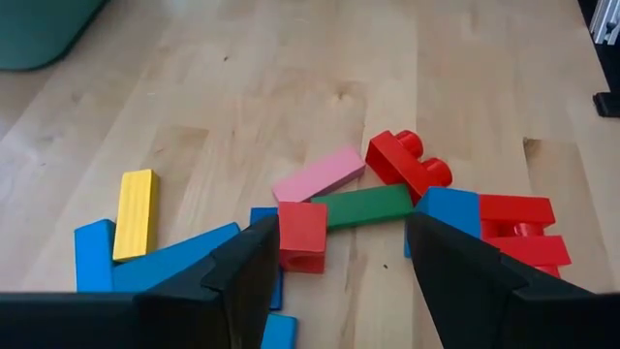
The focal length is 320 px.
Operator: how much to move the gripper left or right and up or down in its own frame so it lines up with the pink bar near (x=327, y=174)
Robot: 0.2 centimeters right, 2.7 centimeters down
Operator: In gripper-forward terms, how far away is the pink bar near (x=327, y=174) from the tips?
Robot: around 14.0 centimeters
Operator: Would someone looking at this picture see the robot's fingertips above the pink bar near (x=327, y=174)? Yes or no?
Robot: no
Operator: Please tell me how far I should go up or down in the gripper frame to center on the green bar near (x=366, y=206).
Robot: 4.5 centimeters down
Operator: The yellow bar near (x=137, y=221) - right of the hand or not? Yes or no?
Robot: no
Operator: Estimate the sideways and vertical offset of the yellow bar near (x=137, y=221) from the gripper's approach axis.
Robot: 14.2 centimeters left, 5.5 centimeters down
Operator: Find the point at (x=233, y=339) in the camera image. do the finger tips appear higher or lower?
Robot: higher
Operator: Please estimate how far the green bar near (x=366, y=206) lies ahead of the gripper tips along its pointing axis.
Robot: around 11.7 centimeters
